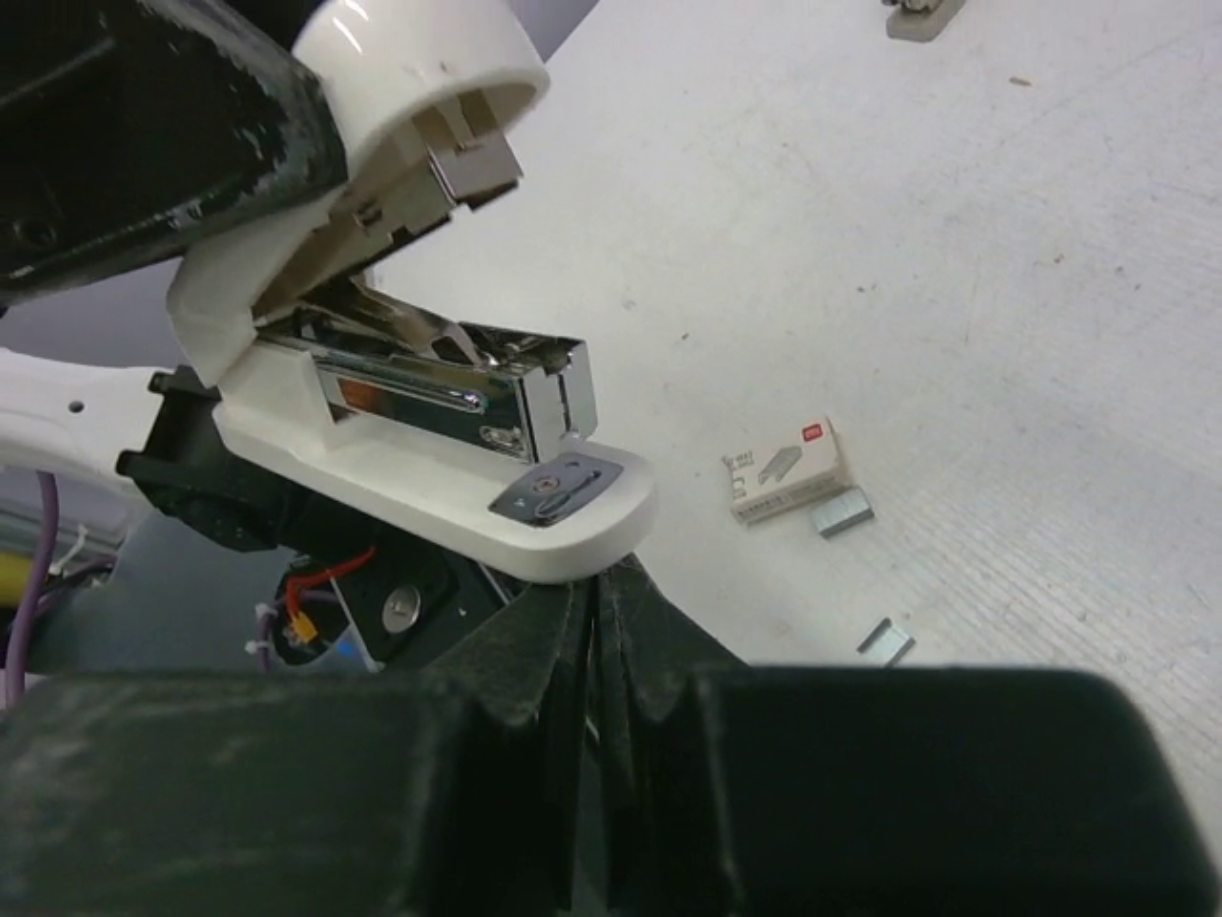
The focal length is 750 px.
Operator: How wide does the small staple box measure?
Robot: 0.030 m.
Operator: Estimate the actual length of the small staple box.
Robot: 0.050 m.
